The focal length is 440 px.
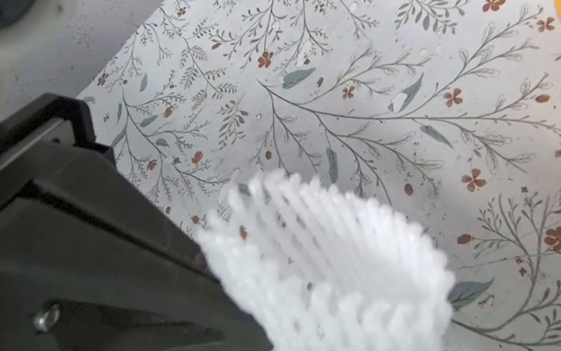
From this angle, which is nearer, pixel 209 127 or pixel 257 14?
pixel 209 127

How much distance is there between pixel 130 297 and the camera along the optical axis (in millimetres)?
128

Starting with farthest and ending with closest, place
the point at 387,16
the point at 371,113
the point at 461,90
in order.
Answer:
the point at 387,16 > the point at 371,113 > the point at 461,90

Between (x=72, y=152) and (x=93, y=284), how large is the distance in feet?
0.138

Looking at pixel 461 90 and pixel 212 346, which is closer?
pixel 212 346

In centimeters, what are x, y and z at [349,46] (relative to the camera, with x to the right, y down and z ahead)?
(6.1, -10.1, 36.7)

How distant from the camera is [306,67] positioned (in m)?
0.386

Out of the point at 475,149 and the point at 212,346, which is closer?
the point at 212,346

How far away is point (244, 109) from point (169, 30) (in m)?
0.196

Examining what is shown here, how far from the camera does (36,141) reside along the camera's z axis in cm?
15.8

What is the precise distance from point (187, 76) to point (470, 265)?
0.350m

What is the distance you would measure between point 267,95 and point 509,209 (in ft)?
0.764

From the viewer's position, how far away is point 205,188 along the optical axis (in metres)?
0.390

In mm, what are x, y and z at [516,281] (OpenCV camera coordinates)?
(127, 53, 214)

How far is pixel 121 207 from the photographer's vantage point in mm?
139

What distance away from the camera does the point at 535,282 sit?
209 mm

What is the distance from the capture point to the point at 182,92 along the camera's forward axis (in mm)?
475

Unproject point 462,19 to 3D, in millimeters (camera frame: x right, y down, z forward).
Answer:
(138, -110, 312)

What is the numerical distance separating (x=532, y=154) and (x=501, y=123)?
29 mm

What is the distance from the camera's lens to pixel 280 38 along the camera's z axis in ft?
1.392

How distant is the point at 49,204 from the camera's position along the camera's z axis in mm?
137

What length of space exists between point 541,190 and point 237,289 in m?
0.191

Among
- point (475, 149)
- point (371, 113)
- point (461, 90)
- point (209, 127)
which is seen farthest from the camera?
point (209, 127)
